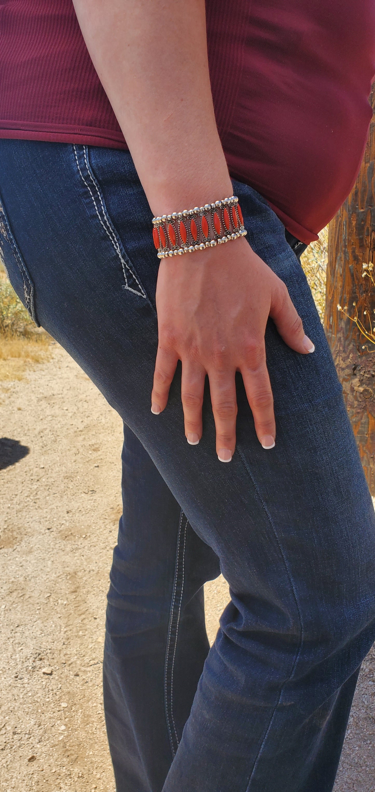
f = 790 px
### For this image, is the camera closer to the spot at pixel <291, 134> or not, when compared with the spot at pixel <145, 10>?
no

### distance from the spot at pixel <309, 608> to the silver beaded bracelet near <198, 227> in centimeters?
roughly 32.1 centimetres

### Work out how far the silver beaded bracelet is from the camera's viewpoint. Answer in centimeters.
roughly 60.0 centimetres

### the depth at the spot at pixel <325, 516> in centimeters?
roughly 64.6 centimetres

### what depth is the spot at pixel <309, 608> at
Answer in centimeters.
roughly 65.4 centimetres

